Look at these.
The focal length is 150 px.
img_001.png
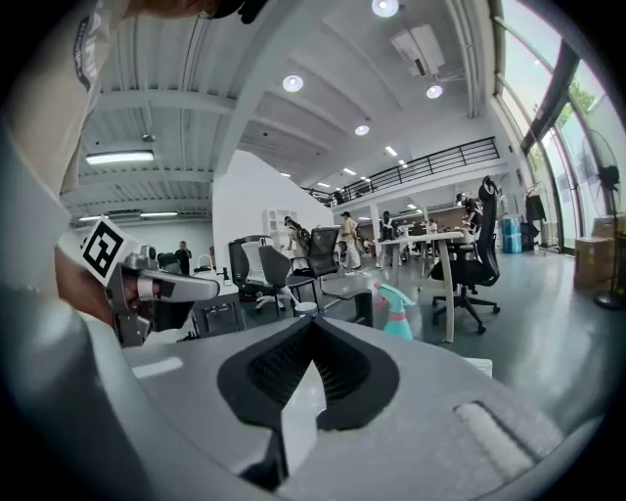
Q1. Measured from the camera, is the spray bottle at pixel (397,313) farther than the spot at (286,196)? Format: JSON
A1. {"result": false}

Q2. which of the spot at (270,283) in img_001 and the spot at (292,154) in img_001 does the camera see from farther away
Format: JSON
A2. {"result": "spot at (292,154) in img_001"}

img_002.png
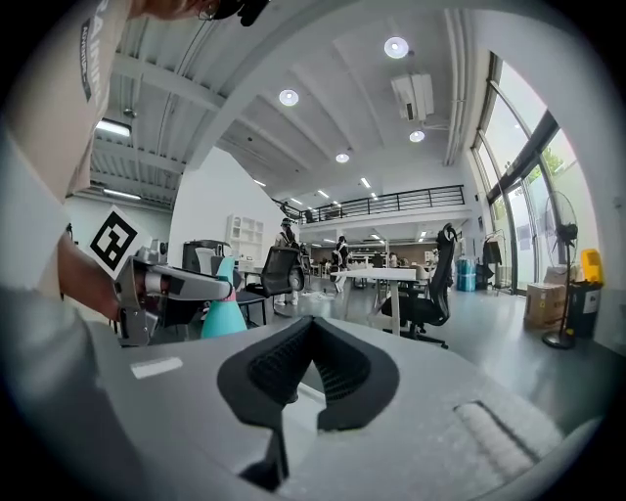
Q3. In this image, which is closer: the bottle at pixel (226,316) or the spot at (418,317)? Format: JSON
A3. {"result": "bottle at pixel (226,316)"}

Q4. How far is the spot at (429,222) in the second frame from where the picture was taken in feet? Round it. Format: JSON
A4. {"result_ft": 15}

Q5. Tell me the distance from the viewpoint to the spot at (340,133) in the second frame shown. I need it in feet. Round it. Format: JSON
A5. {"result_ft": 16}

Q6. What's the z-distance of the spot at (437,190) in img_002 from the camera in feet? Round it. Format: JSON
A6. {"result_ft": 14}

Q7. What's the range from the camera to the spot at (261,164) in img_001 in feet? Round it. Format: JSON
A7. {"result_ft": 12}

